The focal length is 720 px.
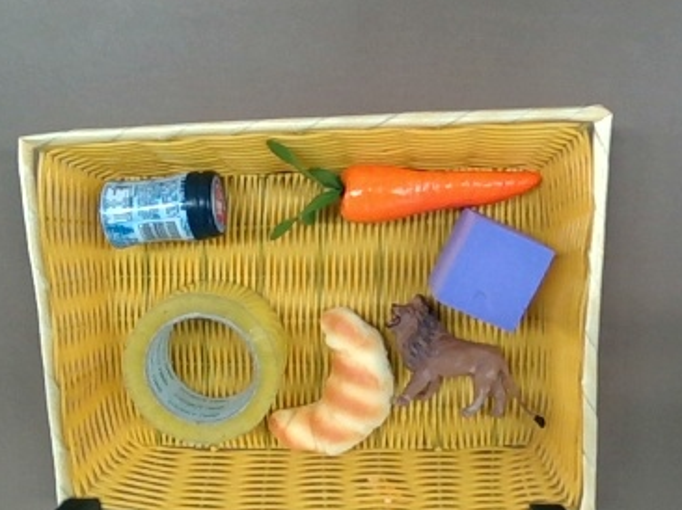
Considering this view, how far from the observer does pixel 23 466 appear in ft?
1.951

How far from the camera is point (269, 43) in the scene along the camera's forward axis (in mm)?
529

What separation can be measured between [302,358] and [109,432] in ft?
0.540

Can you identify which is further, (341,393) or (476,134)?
(341,393)

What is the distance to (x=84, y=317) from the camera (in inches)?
21.38

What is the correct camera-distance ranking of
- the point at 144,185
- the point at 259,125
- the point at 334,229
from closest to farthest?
1. the point at 259,125
2. the point at 144,185
3. the point at 334,229

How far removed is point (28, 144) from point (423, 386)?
319mm

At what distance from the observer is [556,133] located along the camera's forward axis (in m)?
0.475

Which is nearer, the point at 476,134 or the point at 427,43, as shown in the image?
the point at 476,134

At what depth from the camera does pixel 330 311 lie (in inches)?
21.22

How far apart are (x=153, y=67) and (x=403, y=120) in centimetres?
20.1

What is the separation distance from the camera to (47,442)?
59.0 centimetres

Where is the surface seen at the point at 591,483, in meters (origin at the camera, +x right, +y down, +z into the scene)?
(0.174, 0.158, 0.491)

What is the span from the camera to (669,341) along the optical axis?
532mm

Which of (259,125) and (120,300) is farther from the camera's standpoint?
(120,300)

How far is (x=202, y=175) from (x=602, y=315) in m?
0.311

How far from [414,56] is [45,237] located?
0.950 ft

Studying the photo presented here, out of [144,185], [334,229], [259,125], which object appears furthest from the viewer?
[334,229]

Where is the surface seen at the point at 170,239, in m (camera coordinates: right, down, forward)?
(-0.120, -0.011, 0.515)

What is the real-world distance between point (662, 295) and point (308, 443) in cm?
28.8

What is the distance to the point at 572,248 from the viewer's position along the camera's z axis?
49.0cm

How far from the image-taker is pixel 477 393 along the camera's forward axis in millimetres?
528

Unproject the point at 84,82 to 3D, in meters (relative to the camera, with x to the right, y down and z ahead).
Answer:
(-0.191, -0.129, 0.545)
